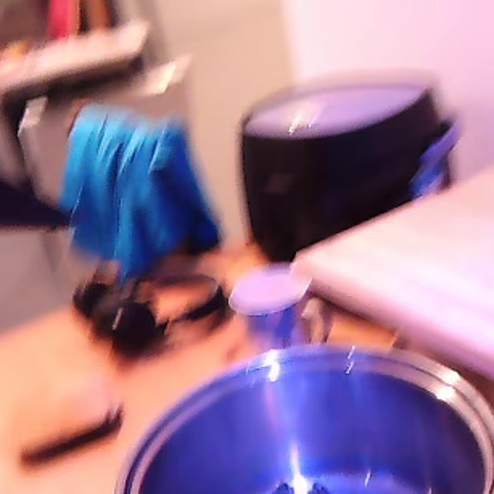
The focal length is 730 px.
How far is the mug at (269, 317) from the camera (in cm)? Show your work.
Actual span: about 7.1 cm
Edge pixels: (249, 330), (306, 295)
Span in the image = sqrt((306 - 249)^2 + (330 - 295)^2) = 67 px
Depth = focal length * actual span / span in the image = 730 * 7.1 / 67 = 77.4 cm
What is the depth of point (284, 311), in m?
0.74
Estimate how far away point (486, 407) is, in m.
0.47
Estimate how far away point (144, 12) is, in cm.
175.0
